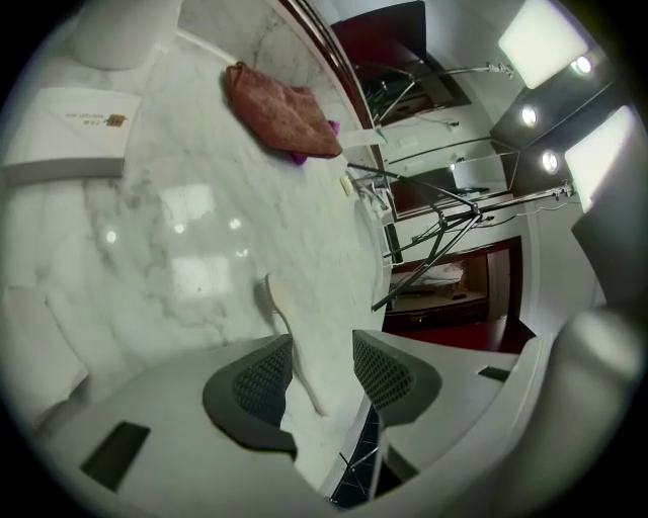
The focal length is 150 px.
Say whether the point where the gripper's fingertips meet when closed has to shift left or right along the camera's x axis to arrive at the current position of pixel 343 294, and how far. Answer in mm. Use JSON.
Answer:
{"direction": "right", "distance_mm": 33}

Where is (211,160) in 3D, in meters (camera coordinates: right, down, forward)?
(-0.083, -0.074, 0.091)

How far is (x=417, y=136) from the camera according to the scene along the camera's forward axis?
3.035ft

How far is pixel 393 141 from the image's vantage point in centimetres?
102.5

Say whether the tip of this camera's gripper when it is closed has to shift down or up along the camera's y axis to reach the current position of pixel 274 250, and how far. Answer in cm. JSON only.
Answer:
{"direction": "up", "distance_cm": 5.9}

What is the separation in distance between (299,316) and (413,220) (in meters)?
1.28

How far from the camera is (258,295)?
4.39 inches

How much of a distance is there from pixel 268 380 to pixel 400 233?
133.4 cm

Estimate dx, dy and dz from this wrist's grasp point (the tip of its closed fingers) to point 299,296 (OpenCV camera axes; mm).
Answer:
(-29, -12, 42)

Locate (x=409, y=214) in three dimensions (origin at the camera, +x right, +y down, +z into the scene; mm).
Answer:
(719, -330, 1097)

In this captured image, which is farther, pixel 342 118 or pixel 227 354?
pixel 342 118

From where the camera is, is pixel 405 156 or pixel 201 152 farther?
pixel 405 156

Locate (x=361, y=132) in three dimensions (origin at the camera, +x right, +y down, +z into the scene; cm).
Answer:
(10.8, -31.5, 31.7)

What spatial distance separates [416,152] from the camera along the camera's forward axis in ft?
3.17

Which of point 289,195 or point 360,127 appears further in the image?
point 360,127

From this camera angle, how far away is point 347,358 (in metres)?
0.22

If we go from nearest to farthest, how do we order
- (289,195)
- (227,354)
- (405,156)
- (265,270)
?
(227,354), (265,270), (289,195), (405,156)

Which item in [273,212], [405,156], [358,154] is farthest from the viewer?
[405,156]

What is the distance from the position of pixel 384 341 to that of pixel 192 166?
168 mm

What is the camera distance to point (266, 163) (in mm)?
147

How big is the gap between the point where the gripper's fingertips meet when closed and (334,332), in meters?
0.10

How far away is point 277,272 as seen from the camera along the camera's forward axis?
0.13 meters

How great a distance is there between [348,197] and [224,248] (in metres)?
0.40

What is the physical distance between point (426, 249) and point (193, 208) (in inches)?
54.10

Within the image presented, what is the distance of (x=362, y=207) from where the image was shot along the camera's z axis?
0.61 meters

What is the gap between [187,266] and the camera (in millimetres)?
72

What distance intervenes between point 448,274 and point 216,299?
9.280 feet
